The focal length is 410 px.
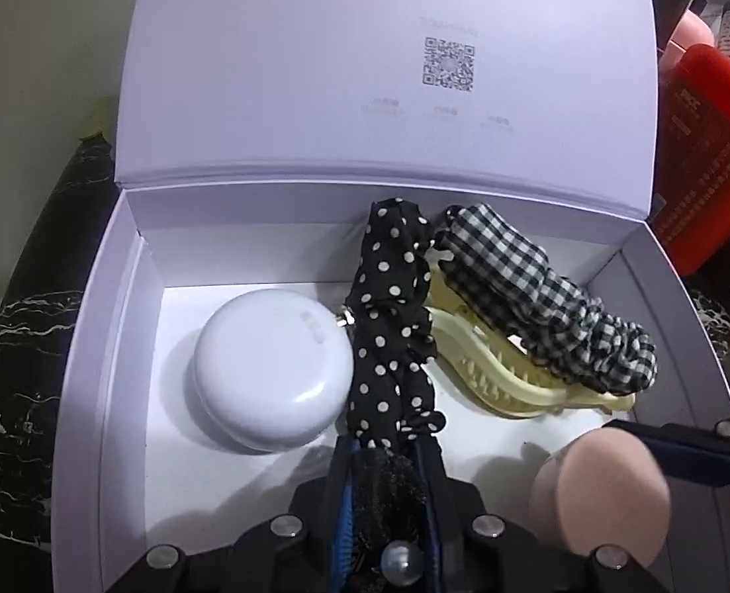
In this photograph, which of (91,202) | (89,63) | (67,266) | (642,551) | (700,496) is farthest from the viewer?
(89,63)

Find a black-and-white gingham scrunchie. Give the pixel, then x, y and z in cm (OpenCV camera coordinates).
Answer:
(540, 292), at (5.7, -0.2, 12.5)

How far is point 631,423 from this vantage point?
0.11m

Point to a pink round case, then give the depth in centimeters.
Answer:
(599,504), 9.1 centimeters

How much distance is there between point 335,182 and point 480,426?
0.10 m

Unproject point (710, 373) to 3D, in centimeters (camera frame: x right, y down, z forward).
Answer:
(14.1, 2.7, 12.0)

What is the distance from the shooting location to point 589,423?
0.503 ft

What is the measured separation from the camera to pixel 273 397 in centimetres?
10.9

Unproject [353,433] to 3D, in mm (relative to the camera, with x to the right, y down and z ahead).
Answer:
(-4, 42, 122)

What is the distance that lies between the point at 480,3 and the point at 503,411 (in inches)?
6.21

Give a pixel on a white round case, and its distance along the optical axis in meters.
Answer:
(275, 372), 0.111 meters

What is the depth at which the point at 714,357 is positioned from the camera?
119 mm

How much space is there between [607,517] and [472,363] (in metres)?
0.07

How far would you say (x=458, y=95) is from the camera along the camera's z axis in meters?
0.13

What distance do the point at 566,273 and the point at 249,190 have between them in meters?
0.15

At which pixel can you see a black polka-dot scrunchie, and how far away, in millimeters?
[391, 312], 125 millimeters

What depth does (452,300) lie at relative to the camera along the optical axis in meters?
0.15

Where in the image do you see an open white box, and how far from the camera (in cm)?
(90, 378), 8.9 cm

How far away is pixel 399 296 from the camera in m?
0.13

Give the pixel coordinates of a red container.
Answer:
[725, 167]

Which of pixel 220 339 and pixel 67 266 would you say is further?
pixel 67 266

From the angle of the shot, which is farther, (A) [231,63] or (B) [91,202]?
(B) [91,202]

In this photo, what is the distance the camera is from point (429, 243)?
13.4 centimetres
